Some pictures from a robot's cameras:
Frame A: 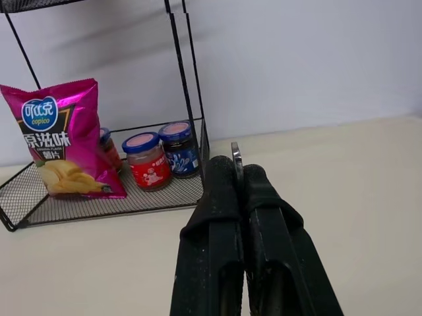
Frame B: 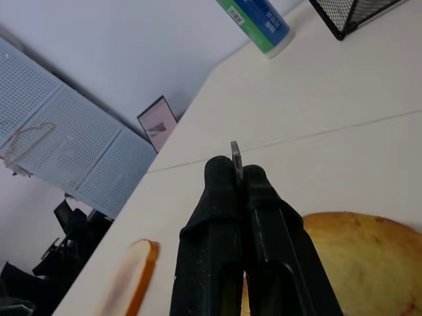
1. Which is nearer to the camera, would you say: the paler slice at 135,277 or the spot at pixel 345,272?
spot at pixel 345,272
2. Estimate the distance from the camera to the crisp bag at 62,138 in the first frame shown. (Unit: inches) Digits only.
14
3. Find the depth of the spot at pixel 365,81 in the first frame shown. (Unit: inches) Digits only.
21
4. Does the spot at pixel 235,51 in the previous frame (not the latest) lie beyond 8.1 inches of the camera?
Yes.
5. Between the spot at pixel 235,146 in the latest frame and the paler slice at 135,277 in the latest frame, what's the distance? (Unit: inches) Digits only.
11
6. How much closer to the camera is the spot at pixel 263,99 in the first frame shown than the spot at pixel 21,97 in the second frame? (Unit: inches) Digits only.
27
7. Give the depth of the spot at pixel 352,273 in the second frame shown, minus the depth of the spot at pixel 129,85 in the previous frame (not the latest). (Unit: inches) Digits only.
-17
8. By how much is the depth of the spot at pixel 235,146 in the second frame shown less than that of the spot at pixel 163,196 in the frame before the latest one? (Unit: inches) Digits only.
12
